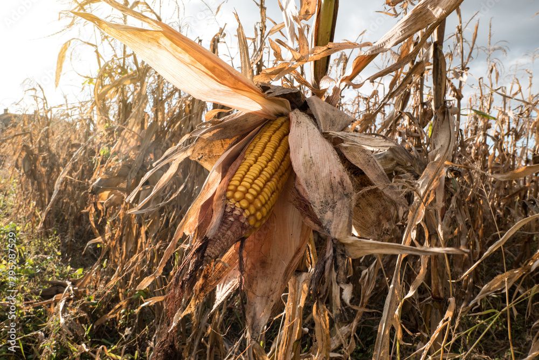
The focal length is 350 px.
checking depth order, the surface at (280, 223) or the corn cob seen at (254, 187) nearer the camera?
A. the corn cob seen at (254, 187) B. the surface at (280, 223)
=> A
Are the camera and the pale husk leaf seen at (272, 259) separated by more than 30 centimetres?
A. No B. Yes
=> B
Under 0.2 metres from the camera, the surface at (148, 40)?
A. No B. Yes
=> A
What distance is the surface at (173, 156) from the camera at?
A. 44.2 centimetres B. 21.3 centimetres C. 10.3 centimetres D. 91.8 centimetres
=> A
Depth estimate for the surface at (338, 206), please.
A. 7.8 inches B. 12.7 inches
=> B
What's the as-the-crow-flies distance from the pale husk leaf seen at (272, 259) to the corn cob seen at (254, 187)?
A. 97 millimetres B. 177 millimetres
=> A
